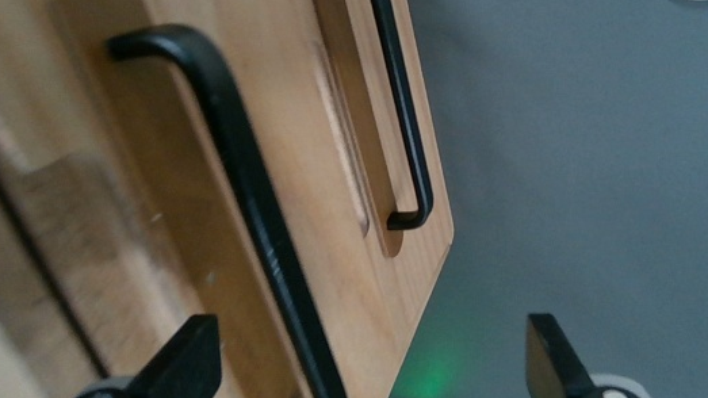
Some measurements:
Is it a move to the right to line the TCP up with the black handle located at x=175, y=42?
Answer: No.
